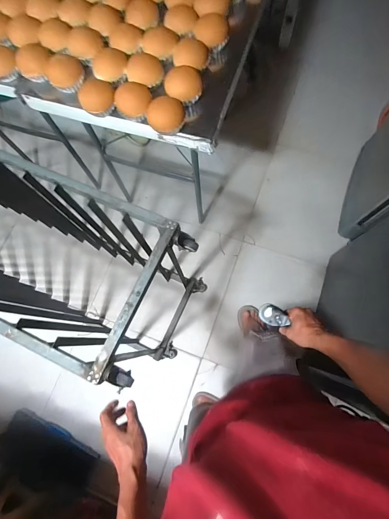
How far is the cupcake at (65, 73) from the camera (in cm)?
78.5
